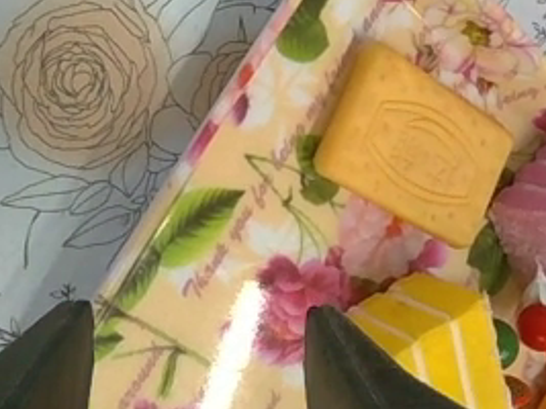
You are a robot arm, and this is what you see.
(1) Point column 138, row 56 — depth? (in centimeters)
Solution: About 19.3 cm
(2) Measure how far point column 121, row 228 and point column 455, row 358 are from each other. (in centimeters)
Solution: About 8.9 cm
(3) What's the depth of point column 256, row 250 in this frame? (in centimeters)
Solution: About 21.5 cm
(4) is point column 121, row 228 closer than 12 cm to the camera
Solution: Nope
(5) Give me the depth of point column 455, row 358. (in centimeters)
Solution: About 22.1 cm
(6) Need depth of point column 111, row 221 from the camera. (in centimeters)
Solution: About 19.7 cm
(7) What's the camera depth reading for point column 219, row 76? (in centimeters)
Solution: About 20.4 cm
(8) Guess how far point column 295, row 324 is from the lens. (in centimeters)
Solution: About 22.6 cm
